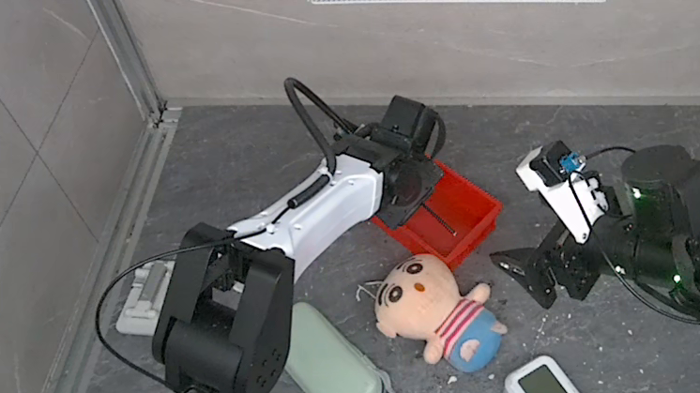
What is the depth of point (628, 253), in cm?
60.8
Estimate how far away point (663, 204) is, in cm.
54.9
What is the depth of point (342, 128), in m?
0.889
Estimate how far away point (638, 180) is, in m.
0.551
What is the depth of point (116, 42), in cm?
112.5
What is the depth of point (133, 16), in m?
1.129
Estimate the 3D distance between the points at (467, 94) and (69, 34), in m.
0.655
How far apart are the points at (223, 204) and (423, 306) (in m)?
0.407
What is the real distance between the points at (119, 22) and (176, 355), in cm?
75.1
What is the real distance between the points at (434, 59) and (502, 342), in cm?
52.2
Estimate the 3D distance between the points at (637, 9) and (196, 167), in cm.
77.8
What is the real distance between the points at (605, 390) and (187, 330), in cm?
57.2
